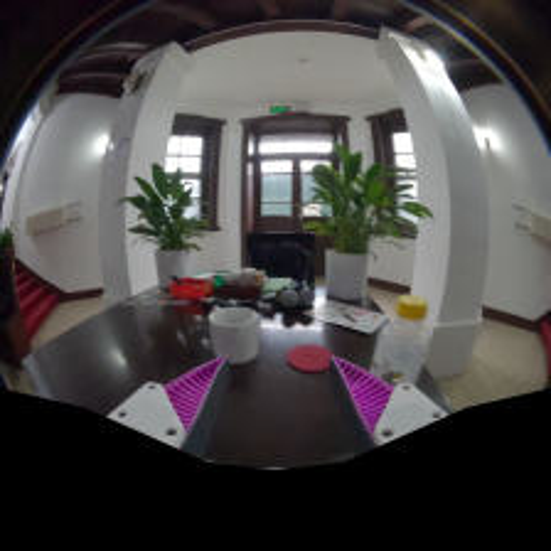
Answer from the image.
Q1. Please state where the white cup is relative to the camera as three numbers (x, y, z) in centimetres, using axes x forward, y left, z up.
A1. (35.0, 7.0, -9.9)

